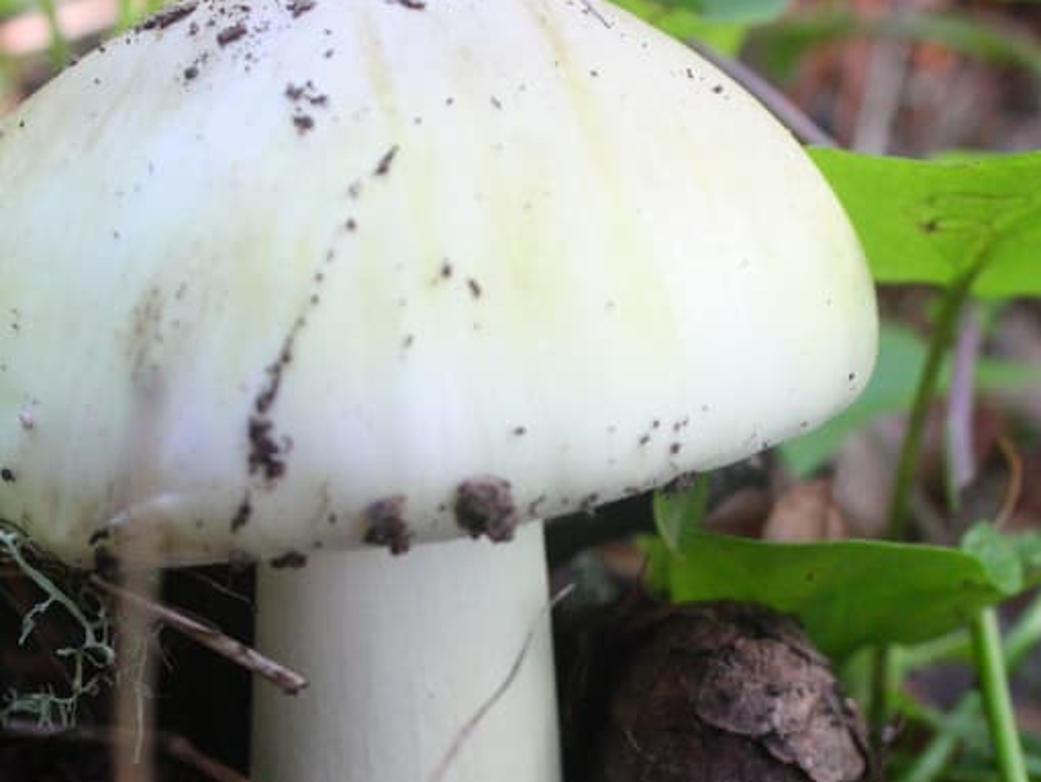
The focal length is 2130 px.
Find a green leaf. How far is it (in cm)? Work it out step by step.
Location: (835, 582)
Opposite edges: (652, 566), (1007, 595)
Size in pixels = sqrt((1007 - 652)^2 + (595 - 566)^2) = 356 px
Actual size: about 4.2 cm
Distance from the camera = focal length * actual size / size in pixels = 2130 * 4.2 / 356 = 25.1 cm
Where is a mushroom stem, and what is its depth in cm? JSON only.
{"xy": [417, 719], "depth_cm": 23.1}
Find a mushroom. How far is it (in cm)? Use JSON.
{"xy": [376, 348], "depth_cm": 18.5}
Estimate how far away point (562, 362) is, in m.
0.188
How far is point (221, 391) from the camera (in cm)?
18.6
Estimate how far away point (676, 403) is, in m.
0.192
